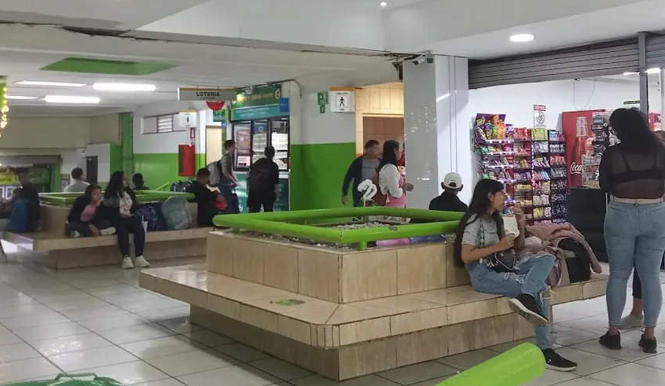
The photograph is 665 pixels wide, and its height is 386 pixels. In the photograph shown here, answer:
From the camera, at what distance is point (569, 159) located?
11.5m

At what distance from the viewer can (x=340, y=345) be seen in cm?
393

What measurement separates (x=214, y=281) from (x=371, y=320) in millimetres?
1838

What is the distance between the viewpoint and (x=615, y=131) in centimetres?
494

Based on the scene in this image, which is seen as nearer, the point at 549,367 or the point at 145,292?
the point at 549,367

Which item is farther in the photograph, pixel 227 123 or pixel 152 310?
pixel 227 123

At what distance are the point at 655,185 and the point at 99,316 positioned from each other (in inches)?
190

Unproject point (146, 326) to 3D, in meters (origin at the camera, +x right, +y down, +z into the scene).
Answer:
(-1.60, 1.15, 5.93)

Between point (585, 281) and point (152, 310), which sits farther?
point (152, 310)

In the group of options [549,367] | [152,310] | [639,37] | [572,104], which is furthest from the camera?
[572,104]

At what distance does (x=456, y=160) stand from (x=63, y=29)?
209 inches

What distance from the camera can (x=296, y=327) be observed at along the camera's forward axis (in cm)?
412

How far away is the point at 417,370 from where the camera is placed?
4589 mm

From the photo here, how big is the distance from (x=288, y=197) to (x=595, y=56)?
591cm

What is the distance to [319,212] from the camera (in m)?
6.30

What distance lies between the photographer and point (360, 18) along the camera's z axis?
8.98 meters

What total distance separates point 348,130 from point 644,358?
7.14 metres

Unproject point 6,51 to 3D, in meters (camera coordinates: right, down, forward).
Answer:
(-4.24, -1.84, 8.99)

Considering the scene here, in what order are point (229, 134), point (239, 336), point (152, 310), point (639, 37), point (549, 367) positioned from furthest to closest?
point (229, 134) > point (639, 37) > point (152, 310) > point (239, 336) > point (549, 367)

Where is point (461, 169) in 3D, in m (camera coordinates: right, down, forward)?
(1.83, -0.33, 9.72)

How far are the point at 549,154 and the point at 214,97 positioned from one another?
5.93m

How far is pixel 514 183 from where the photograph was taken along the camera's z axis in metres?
10.5

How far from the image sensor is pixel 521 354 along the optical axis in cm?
154
